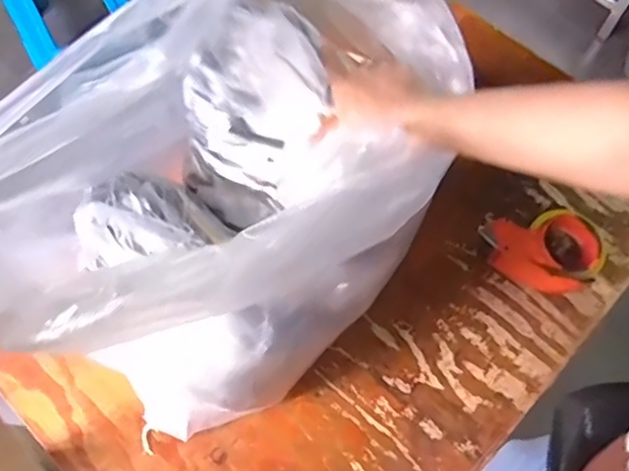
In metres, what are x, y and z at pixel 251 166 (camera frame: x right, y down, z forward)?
(-0.064, -0.070, 0.601)

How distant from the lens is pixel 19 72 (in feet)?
7.202

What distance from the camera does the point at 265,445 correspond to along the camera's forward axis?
0.727m

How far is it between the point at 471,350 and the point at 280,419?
0.266m

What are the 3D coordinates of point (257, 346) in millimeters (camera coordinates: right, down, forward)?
(-54, 106, 562)

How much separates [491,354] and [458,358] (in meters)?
0.043

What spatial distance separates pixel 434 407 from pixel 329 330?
0.230 meters

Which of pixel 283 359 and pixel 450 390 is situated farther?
pixel 450 390

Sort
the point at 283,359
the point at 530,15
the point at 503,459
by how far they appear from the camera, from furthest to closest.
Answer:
1. the point at 530,15
2. the point at 503,459
3. the point at 283,359

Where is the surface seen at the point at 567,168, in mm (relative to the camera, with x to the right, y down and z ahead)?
(176, -46, 409)

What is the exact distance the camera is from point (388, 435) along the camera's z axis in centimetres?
74.0

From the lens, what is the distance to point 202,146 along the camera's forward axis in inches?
24.09

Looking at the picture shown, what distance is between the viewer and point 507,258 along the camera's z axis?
31.00 inches

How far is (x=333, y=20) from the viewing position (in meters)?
0.611

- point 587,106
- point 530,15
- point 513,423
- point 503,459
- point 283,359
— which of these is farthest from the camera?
point 530,15

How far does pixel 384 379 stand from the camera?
2.504 feet

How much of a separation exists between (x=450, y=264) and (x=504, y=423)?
0.216 meters

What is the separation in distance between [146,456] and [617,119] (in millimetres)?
646

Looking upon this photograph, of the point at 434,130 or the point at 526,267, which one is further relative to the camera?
the point at 526,267

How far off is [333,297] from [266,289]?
0.151 m

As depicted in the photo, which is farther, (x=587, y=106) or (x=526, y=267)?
(x=526, y=267)

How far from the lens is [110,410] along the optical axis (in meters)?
0.758

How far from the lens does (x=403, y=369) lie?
768 mm
